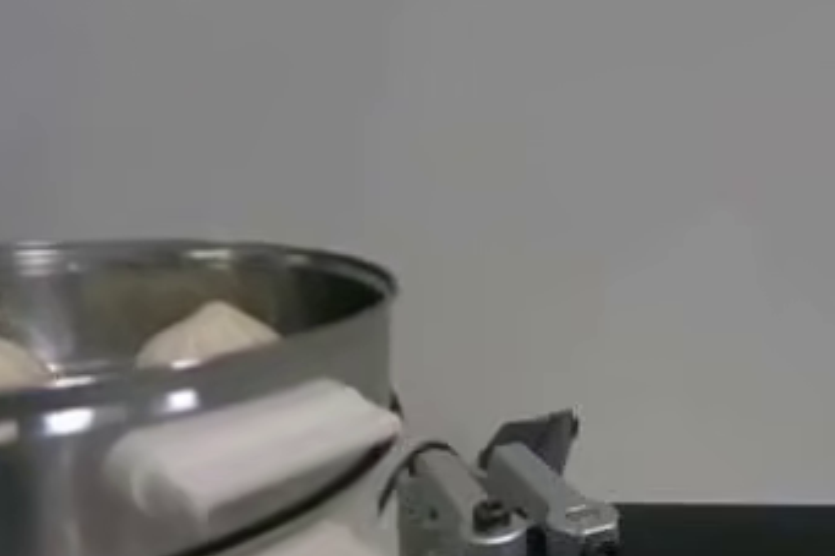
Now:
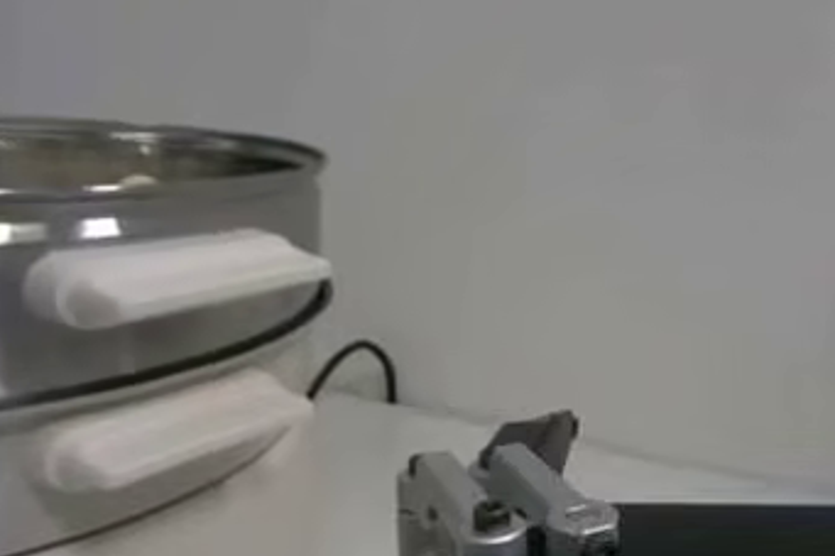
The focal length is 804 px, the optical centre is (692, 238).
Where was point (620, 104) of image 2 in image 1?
[687, 204]
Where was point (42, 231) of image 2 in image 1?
[123, 412]
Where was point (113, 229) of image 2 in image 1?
[191, 401]
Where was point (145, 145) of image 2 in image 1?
[221, 262]
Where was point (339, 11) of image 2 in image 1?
[407, 112]
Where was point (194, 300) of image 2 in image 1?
[269, 479]
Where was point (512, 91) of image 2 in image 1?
[578, 191]
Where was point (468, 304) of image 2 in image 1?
[535, 404]
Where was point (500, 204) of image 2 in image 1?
[566, 304]
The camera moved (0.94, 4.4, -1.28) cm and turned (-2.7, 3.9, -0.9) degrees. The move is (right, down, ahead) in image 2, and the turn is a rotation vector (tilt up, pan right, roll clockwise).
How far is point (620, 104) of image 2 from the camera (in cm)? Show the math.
Same point in image 1: (687, 204)
Lens distortion: small
Without the rotation = (687, 204) rotated by (2.7, -3.9, 0.9) degrees = (633, 165)
Disparity in y = 165 − 104 = 61 px
Pixels from centre = 165 − 238 = -73 px
Depth = (focal length × move down − pixels from centre × move ahead) ÷ disparity = (804 × 4.4 − (-73) × (-1.28)) ÷ 61 = (3537.6 − 93.44) ÷ 61 = 3444.16 ÷ 61 = 56.5 cm
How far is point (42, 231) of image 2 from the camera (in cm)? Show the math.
Same point in image 1: (123, 412)
Lens distortion: small
Without the rotation = (123, 412) rotated by (2.7, -3.9, 0.9) degrees = (40, 371)
Disparity in y = 371 − 231 = 140 px
Pixels from centre = 371 − 238 = 133 px
Depth = (focal length × move down − pixels from centre × move ahead) ÷ disparity = (804 × 4.4 − 133 × (-1.28)) ÷ 140 = (3537.6 − (-170.24)) ÷ 140 = 3707.84 ÷ 140 = 26.5 cm
